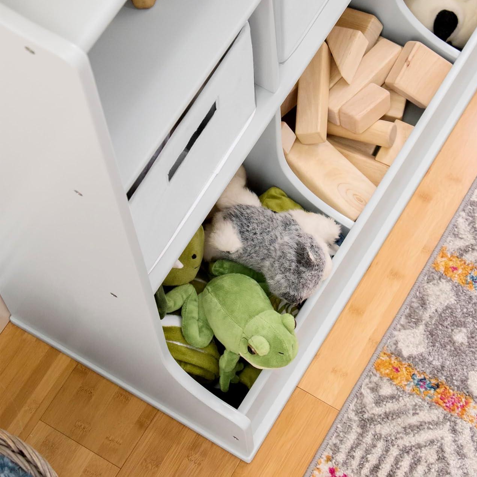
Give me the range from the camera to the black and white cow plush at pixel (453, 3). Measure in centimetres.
154.1 cm

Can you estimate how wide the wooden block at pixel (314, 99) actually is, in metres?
0.040 m

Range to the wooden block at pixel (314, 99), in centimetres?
142.4 cm

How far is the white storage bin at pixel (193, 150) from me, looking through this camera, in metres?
1.113 m

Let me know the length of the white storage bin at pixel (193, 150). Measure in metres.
0.264 m

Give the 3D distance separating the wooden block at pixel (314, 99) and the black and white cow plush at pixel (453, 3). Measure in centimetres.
27.5 cm

